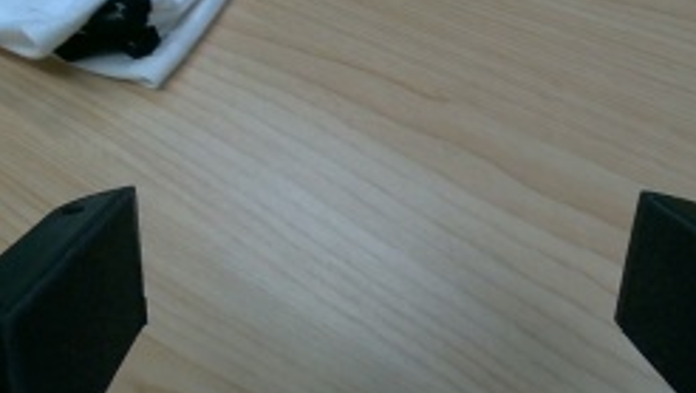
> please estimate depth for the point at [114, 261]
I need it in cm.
8.7 cm
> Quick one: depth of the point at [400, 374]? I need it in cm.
15.5 cm
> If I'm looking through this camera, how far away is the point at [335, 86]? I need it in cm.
21.2 cm
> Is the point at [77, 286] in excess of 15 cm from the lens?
nope
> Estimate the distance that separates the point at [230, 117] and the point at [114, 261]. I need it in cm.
12.2 cm
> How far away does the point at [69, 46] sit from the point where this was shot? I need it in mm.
210 mm
